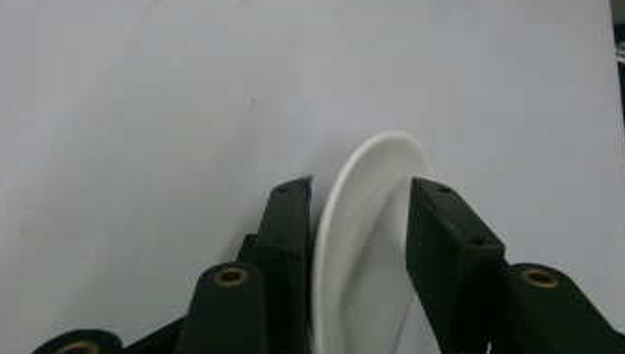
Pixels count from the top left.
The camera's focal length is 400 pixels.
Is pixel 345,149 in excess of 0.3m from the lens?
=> Nope.
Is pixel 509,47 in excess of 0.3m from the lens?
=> Nope.
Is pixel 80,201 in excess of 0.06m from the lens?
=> Yep.
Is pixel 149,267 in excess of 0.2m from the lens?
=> Nope.
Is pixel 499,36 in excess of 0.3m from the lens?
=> Nope.
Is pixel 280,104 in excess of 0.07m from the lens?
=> Yep.
